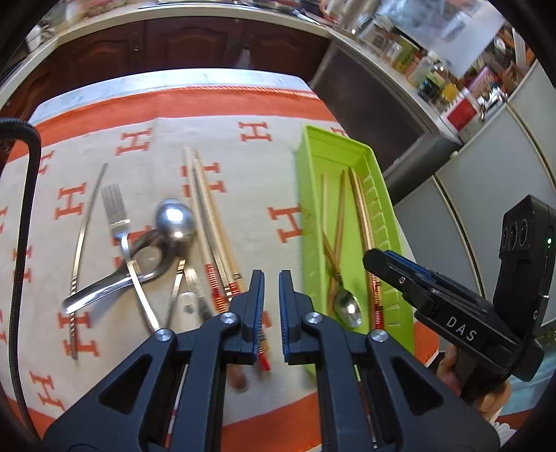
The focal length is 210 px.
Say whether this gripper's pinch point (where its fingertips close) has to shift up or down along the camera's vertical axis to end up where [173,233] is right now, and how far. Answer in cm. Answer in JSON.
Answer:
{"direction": "up", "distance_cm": 2.0}

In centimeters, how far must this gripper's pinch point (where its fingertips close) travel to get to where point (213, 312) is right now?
8.4

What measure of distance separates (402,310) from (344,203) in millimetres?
158

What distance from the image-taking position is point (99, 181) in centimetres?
18.9

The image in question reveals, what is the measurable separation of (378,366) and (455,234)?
604mm

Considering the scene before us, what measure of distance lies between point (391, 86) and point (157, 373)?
0.769 m

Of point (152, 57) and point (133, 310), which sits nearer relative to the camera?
point (133, 310)

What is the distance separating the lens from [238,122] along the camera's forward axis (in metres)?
0.297

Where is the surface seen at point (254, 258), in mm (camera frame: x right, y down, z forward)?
(-17, 41, 210)

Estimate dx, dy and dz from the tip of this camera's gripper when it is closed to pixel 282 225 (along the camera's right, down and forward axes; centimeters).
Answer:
(1.1, -2.6, 10.7)

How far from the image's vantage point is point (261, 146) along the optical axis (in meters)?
0.285

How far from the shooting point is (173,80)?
1.038 feet

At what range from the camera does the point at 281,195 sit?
0.257 meters

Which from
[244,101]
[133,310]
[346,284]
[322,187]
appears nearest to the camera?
[133,310]

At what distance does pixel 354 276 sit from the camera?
0.232 m

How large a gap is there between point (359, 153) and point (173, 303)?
1.039 feet

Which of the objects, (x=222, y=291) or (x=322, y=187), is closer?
(x=222, y=291)

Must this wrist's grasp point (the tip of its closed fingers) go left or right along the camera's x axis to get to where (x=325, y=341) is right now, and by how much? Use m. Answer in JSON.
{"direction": "right", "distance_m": 0.019}

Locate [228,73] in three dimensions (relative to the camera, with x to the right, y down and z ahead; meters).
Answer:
(-0.095, -0.310, 0.375)

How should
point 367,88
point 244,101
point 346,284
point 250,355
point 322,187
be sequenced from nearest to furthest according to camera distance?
point 250,355 → point 346,284 → point 322,187 → point 244,101 → point 367,88

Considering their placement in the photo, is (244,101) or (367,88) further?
(367,88)

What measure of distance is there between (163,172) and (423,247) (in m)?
0.681

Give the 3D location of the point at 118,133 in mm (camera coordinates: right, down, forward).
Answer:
(-217, -119, 226)

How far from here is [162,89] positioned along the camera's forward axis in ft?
0.960

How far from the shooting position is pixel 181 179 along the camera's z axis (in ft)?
0.737

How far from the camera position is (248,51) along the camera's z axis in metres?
0.652

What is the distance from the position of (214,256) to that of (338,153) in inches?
9.08
